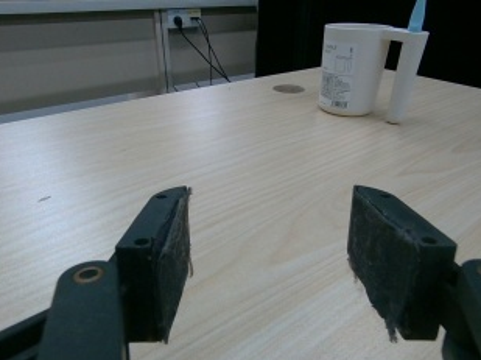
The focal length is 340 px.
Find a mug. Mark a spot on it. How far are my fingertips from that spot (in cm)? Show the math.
Where the fingertips would meet: at (273, 209), depth ≈ 11.4 cm
Mug: at (355, 69), depth ≈ 37.5 cm
Forward = object depth - fingertip depth = 37.5 - 11.4 = 26.1 cm
Right of the fingertips ≈ 11.4 cm
Down from the fingertips ≈ -13.9 cm
Total distance = sqrt(forward^2 + right^2 + down^2) = sqrt(26.1^2 + 11.4^2 + (-13.9)^2) = 31.7 cm
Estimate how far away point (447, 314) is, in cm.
6.9
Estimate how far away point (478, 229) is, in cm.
22.4
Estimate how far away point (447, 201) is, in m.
0.253
